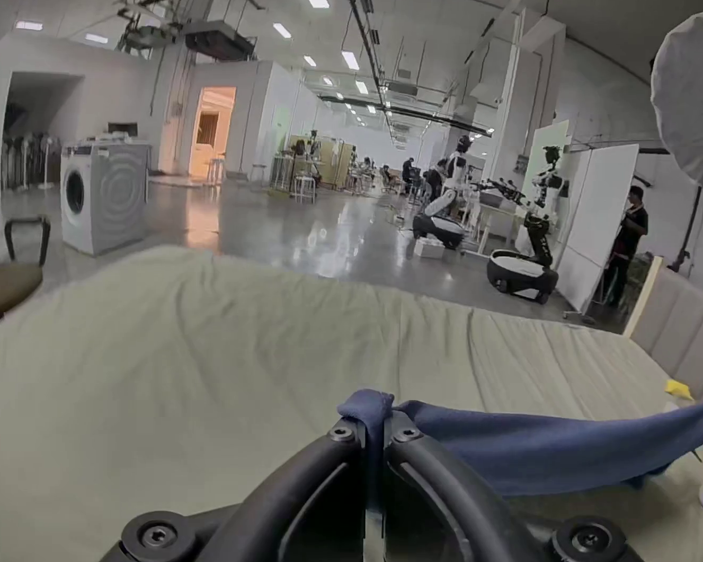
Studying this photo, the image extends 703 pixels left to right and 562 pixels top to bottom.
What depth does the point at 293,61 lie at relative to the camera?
6.147 meters

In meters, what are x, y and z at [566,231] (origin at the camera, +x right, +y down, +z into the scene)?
(2.555, -0.605, 2.978)

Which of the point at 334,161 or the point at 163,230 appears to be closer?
the point at 163,230

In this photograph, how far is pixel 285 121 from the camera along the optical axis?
6640 mm

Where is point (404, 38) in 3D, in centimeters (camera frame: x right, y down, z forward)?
(118.2, -601.1, 580.1)

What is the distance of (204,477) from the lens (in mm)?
308

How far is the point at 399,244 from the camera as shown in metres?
3.807

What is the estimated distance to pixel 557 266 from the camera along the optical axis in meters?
3.080

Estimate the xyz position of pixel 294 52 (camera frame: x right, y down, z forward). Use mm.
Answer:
(-1501, -5620, 5983)

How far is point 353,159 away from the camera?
6.778 meters

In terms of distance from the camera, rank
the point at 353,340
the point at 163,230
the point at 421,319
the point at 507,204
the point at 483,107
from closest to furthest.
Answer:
the point at 353,340 < the point at 421,319 < the point at 163,230 < the point at 507,204 < the point at 483,107

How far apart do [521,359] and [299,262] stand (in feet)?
7.216

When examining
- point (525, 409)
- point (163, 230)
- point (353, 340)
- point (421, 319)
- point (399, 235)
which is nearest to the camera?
point (525, 409)

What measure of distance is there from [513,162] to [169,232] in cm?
562.8

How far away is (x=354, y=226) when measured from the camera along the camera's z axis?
4298 mm

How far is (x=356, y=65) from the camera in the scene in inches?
237.43

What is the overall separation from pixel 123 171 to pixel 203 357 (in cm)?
213.1

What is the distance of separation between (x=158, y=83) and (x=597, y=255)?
8.618 meters

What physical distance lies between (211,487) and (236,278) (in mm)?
673

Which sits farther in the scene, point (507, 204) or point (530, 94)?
point (530, 94)

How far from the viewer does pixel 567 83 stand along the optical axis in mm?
4363

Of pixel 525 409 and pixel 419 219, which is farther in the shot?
pixel 419 219

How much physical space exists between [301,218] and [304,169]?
2.264m
